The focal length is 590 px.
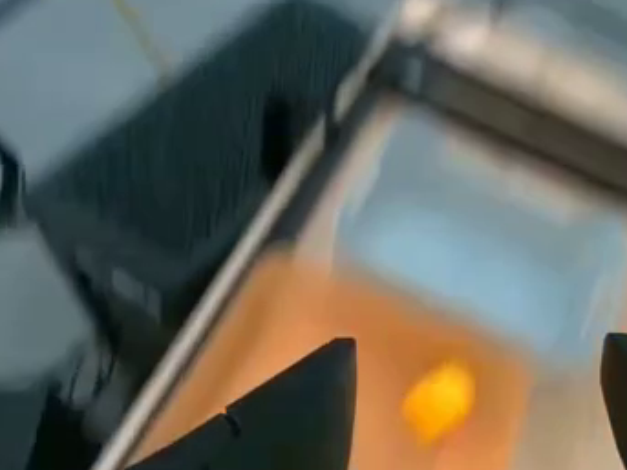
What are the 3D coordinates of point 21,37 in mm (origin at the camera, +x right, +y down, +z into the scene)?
(-732, -504, 1680)

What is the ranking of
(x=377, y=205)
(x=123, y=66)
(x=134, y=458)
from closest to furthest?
(x=134, y=458) < (x=377, y=205) < (x=123, y=66)

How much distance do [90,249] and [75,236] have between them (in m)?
0.022

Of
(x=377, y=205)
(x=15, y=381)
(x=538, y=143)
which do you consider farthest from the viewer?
(x=15, y=381)

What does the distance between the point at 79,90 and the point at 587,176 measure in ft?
4.590

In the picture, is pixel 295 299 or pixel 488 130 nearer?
pixel 295 299

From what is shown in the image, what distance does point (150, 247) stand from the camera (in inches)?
29.73

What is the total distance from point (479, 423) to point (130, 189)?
1.849 feet

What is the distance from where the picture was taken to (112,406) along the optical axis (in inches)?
33.99

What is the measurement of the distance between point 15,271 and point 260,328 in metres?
1.069

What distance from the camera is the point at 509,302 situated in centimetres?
44.8

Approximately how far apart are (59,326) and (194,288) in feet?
2.132

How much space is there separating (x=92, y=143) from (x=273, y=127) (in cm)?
38.3

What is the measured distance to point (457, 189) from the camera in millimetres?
474

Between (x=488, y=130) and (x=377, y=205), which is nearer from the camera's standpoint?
(x=377, y=205)

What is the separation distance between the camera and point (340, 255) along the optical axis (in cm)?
38.7

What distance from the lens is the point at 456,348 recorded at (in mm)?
378

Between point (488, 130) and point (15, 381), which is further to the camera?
point (15, 381)

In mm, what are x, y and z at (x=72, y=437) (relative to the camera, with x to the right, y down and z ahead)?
(-289, 249, 779)

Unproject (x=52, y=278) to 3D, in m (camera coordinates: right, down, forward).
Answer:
(-0.526, 0.092, 1.327)

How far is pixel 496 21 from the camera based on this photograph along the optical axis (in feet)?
2.079

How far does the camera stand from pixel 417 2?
63.2cm

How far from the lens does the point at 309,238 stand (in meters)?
0.438
